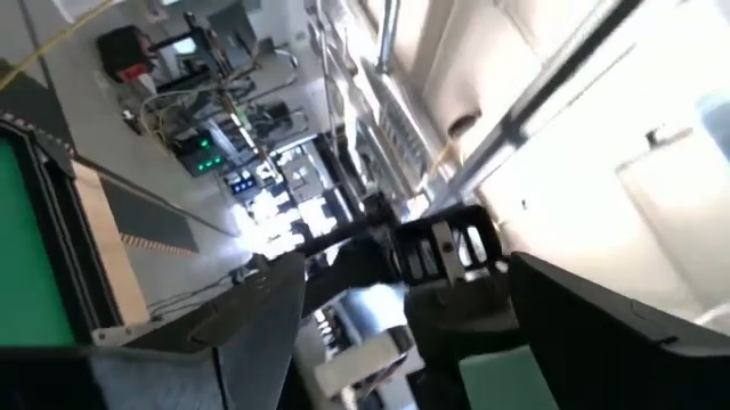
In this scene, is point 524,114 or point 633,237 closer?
point 524,114

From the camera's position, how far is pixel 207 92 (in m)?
4.380

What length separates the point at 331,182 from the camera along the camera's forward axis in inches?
204.55

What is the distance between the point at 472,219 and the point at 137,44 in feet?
14.344

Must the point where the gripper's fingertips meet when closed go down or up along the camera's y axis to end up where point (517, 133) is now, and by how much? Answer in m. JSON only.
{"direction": "up", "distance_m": 0.441}

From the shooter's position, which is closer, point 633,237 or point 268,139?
point 633,237

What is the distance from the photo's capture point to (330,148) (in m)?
5.301

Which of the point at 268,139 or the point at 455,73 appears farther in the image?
the point at 268,139

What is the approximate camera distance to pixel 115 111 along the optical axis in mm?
3311

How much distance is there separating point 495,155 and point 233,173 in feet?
12.474

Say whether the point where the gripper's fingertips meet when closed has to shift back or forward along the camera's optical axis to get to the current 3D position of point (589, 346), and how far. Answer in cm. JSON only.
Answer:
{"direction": "back", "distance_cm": 3.9}

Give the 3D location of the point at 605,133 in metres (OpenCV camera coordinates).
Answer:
(1.441, -0.456, 2.224)

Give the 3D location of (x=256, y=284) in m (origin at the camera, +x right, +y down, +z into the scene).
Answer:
(-0.025, 0.017, 0.083)

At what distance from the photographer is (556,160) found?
275.9 cm

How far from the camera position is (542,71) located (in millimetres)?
1697

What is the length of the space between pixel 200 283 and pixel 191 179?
1.764 metres

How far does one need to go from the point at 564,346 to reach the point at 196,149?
509.6 cm

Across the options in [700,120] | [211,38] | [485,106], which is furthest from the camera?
[211,38]

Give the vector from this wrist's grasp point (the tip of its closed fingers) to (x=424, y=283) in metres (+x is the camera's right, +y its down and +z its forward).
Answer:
(0.022, 0.023, 0.100)

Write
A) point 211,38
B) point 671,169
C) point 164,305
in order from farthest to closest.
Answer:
point 211,38 > point 164,305 > point 671,169

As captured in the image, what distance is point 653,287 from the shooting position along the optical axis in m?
2.378

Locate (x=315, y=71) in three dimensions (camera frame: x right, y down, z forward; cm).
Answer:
(-75.0, -196.4, 525.3)

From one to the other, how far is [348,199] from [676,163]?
379.8cm

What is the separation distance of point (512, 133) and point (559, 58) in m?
0.594

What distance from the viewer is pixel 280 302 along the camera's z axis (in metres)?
0.088

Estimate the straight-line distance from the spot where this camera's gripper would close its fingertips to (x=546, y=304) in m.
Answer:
0.040

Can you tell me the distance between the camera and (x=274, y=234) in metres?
5.145
